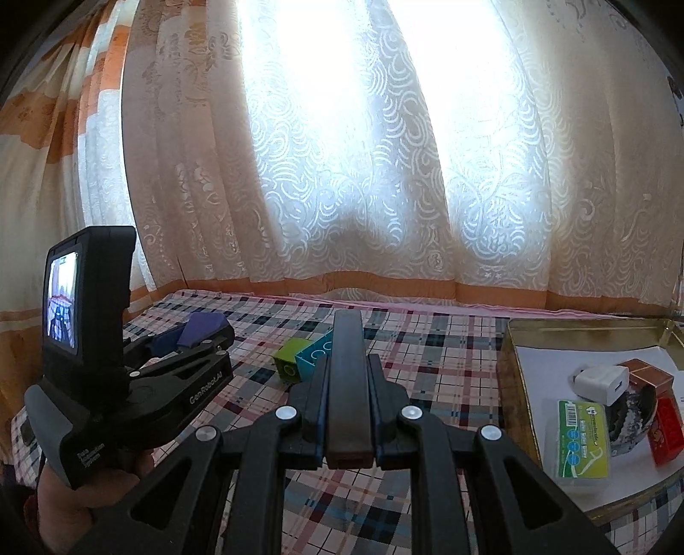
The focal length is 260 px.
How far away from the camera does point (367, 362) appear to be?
10.7 centimetres

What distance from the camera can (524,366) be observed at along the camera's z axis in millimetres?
207

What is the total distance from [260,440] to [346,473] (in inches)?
5.26

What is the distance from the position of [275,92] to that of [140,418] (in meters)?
0.411

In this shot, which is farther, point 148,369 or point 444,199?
point 444,199

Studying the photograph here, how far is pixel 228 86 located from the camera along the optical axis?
291mm

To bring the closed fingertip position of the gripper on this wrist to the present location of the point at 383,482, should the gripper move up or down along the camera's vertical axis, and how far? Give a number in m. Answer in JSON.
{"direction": "down", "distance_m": 0.095}

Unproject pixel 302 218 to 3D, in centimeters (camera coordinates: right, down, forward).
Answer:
(-6.6, -11.5, 38.6)

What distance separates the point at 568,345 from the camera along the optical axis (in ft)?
0.673

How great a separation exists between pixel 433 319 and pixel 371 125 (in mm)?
267

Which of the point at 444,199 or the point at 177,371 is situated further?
the point at 444,199

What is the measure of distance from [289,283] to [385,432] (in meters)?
0.397

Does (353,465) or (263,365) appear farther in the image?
(263,365)

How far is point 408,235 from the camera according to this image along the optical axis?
0.335 m

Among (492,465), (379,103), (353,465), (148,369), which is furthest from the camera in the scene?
(379,103)

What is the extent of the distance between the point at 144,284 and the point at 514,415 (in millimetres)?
883

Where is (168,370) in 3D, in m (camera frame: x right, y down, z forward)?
(-0.102, 0.044, 0.122)

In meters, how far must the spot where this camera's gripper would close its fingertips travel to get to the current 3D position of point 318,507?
0.109

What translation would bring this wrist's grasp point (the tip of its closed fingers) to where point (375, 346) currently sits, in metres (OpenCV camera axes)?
(0.034, 0.024, 0.172)

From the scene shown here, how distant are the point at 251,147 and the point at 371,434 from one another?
0.402 meters

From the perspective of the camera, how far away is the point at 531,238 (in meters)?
0.269

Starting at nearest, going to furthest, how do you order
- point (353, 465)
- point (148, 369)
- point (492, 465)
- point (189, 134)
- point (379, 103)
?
point (492, 465) → point (353, 465) → point (148, 369) → point (379, 103) → point (189, 134)

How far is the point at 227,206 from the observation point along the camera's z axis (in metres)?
0.427

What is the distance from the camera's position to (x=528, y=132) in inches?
8.10

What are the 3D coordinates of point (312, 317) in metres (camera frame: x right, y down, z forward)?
(-0.047, 0.034, 0.383)

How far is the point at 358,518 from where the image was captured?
0.406ft

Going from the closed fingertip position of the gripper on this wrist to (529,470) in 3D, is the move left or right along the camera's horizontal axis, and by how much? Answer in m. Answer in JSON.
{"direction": "right", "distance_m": 0.047}
